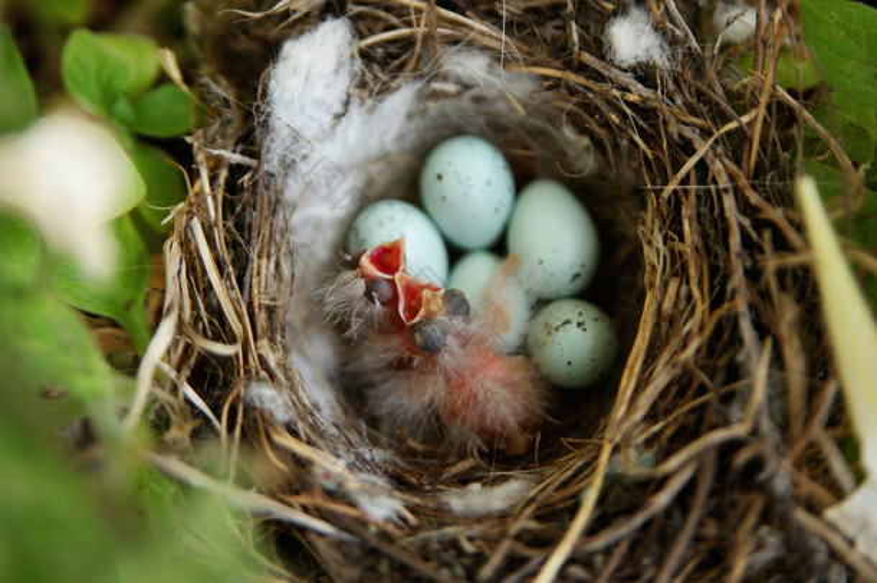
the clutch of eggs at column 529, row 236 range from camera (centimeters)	12.7
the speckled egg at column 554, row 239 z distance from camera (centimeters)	12.6
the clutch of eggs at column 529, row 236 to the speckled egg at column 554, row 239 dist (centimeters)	0.4
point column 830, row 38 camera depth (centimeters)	11.1
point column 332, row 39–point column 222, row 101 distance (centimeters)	1.8
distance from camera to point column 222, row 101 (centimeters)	12.1
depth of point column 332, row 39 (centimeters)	12.3
